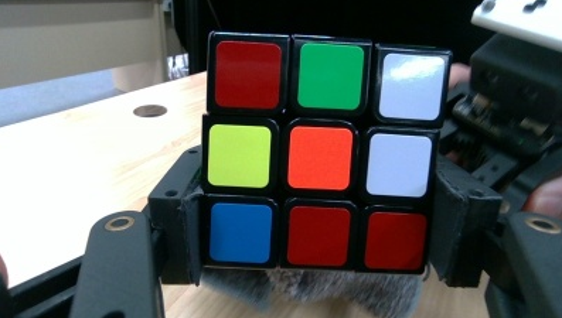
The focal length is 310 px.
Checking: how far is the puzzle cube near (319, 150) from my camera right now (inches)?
3 inches from the camera.

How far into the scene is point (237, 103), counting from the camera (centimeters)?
8 centimeters or so.

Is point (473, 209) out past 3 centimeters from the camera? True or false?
True.

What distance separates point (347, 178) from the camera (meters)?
Looks like 0.08 meters.

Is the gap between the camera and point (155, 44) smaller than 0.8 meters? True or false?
False.

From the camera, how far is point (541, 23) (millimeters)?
126 millimeters.

